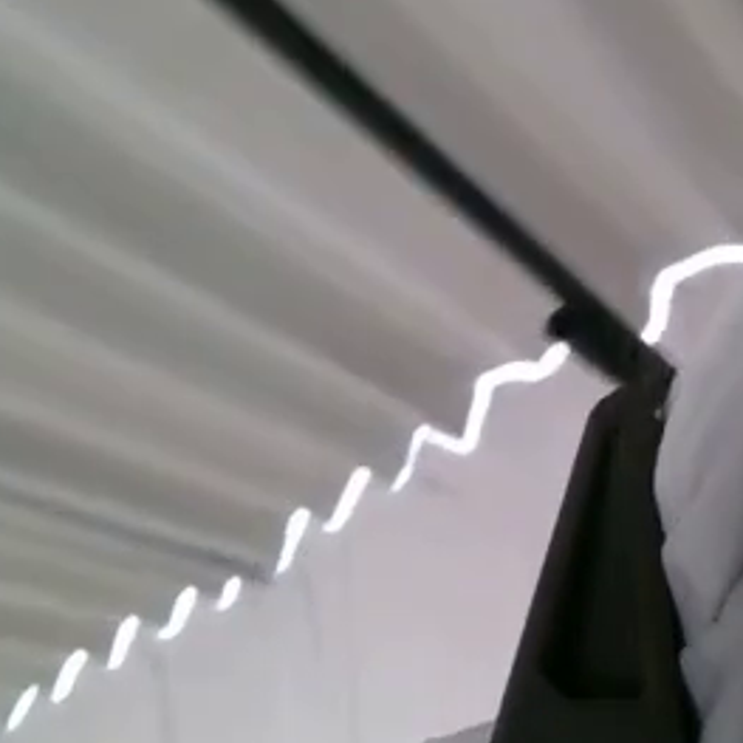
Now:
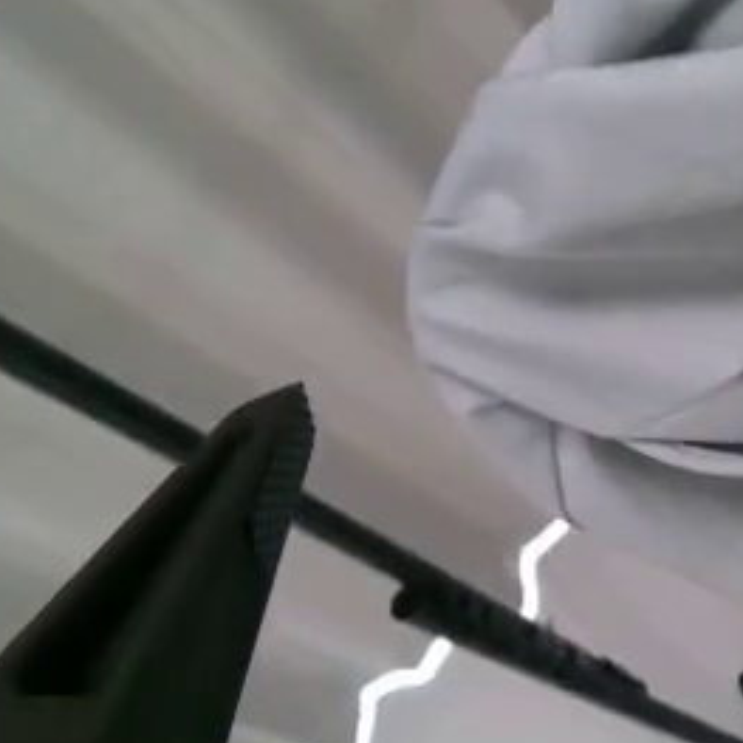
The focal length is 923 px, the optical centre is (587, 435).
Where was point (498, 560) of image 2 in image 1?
[635, 276]
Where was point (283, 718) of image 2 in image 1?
[406, 387]
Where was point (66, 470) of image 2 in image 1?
[238, 101]
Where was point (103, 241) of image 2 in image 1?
out of view
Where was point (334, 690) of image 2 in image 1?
[457, 370]
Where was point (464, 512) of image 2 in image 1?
[615, 227]
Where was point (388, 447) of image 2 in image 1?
[553, 143]
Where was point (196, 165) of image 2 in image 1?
out of view
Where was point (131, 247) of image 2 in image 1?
out of view
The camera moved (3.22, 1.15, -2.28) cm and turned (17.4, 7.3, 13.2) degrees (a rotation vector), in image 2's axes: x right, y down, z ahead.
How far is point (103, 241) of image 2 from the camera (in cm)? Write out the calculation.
Same point in image 1: out of view, so can't triangulate
Depth by eye ≈ 101.5 cm
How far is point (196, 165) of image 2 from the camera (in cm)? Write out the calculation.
Same point in image 1: out of view, so can't triangulate
Depth by eye ≈ 101.2 cm
